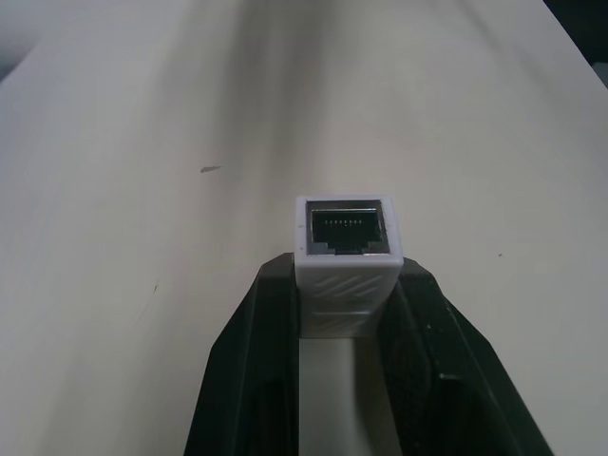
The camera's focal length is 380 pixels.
> Which is nearest the camera out of pixel (x=365, y=337) and pixel (x=339, y=95)?
Pixel (x=365, y=337)
> Is pixel (x=123, y=290) or is pixel (x=478, y=347) the farther one from the camera?
Pixel (x=123, y=290)
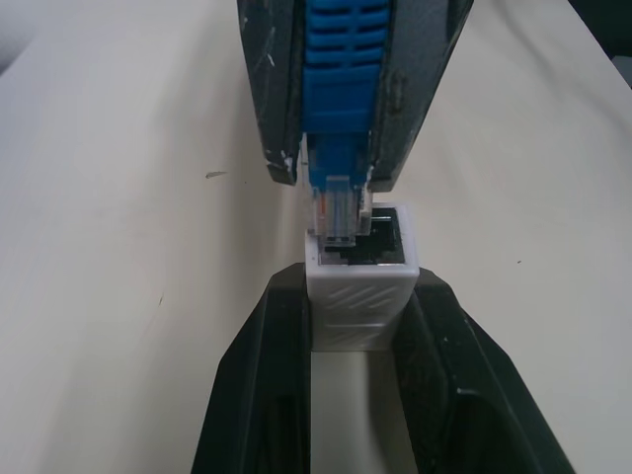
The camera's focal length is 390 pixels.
> Which is nearest the camera out of pixel (x=399, y=383) and pixel (x=182, y=125)?
Pixel (x=399, y=383)
> Is pixel (x=471, y=216) or is pixel (x=466, y=349) the farther one from the camera?
Pixel (x=471, y=216)
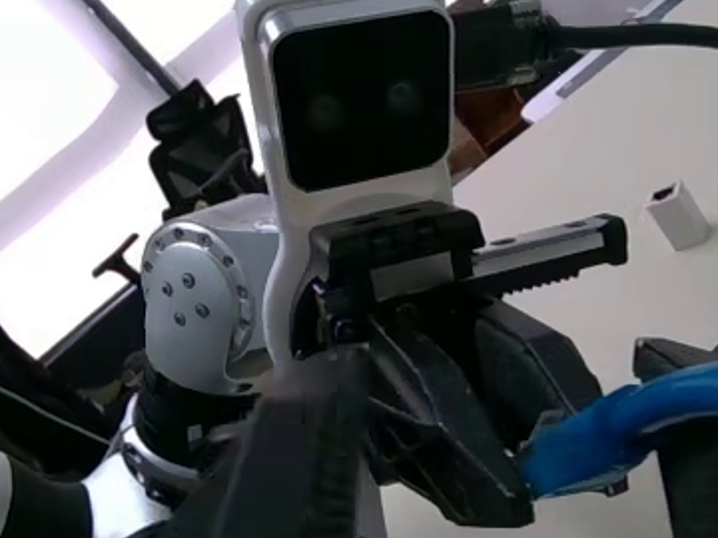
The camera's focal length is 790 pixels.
> Which is nearest the camera out of pixel (x=238, y=359) and pixel (x=467, y=60)?
Pixel (x=467, y=60)
> Is pixel (x=429, y=194) or is pixel (x=661, y=379) the farther one from the camera?
Pixel (x=429, y=194)
